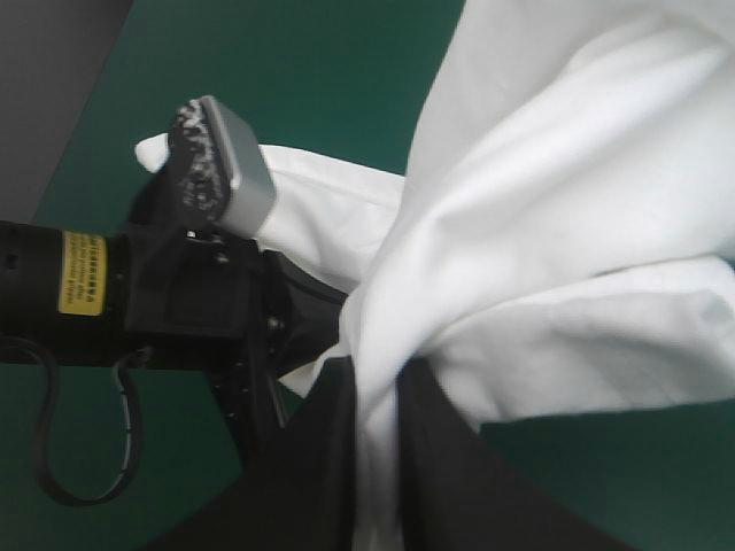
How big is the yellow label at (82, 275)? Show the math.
Actual span ≈ 3.3 cm
Edge pixels: (80, 314), (86, 234)
Span in pixels = √((86 − 80)² + (314 − 234)²) = 80 px
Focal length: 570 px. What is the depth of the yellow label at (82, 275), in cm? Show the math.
Depth = focal length × actual span / span in pixels = 570 × 3.3 / 80 = 23.5 cm
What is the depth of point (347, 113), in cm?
39.9
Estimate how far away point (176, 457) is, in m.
0.417
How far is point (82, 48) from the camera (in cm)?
88.3
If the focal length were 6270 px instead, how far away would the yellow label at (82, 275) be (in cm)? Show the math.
Depth = focal length × actual span / span in pixels = 6270 × 3.3 / 80 = 258.6 cm
